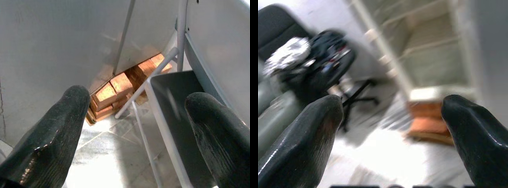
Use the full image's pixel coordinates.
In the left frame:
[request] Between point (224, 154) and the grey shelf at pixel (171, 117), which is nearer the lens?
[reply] point (224, 154)
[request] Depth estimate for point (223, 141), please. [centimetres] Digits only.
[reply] 6.5
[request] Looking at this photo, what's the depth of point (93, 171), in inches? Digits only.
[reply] 29.2
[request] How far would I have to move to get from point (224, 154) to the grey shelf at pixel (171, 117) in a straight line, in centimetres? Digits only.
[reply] 42.8
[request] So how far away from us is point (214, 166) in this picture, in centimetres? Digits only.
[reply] 7.3
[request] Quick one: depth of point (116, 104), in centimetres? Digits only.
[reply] 85.4
